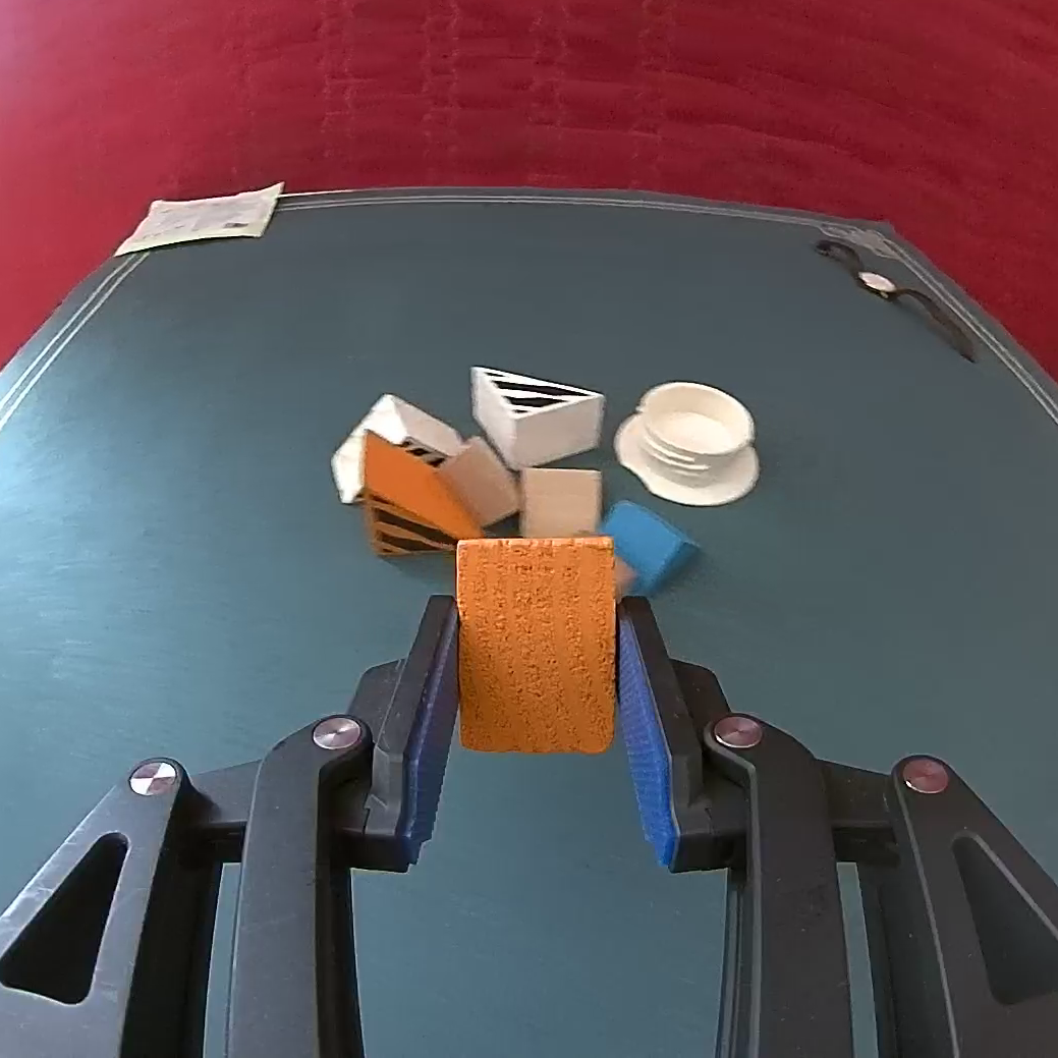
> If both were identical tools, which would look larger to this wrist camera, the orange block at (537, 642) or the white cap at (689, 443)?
the orange block
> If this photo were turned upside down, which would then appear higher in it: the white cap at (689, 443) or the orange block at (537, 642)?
the orange block
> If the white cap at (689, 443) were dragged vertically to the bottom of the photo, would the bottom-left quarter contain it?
no
